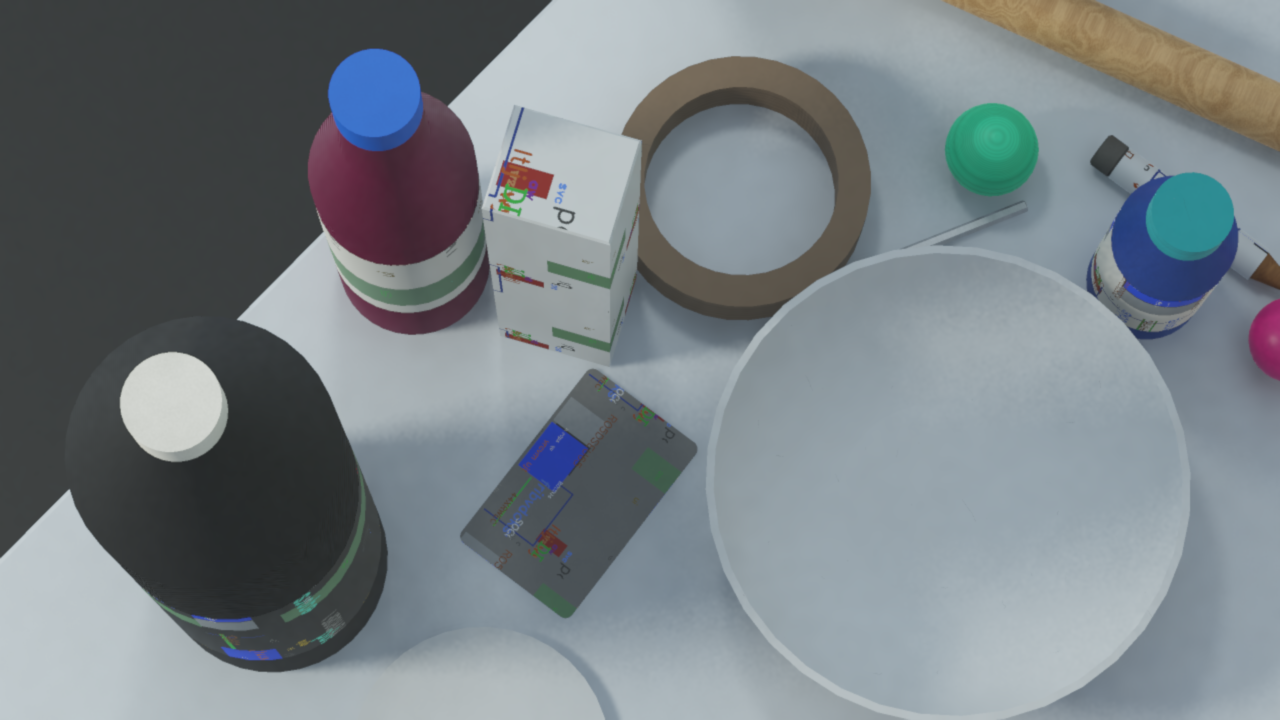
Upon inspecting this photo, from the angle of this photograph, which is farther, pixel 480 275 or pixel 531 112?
pixel 480 275

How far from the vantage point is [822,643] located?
1.25 meters

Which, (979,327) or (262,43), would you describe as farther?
(262,43)

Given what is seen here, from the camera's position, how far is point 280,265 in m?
1.94

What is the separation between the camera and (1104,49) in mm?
1304

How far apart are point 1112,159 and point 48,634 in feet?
1.49

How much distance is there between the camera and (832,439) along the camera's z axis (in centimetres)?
128.9

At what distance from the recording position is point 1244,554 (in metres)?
1.29

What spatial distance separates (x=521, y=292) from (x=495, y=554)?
12.2cm

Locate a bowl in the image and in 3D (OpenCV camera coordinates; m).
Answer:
(948, 484), at (0.120, 0.048, 1.286)

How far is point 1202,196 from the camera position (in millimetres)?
1201

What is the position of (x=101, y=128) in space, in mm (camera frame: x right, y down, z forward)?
(-318, -137, 1952)

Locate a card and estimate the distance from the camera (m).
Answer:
[578,493], 1.287 m

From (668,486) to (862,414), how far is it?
8.1 cm

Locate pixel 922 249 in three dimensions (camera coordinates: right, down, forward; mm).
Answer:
(108, -42, 1260)

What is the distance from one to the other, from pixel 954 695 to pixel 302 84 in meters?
0.83

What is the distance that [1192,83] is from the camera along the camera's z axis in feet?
4.27

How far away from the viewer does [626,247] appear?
3.911ft

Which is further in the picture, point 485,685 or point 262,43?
point 262,43
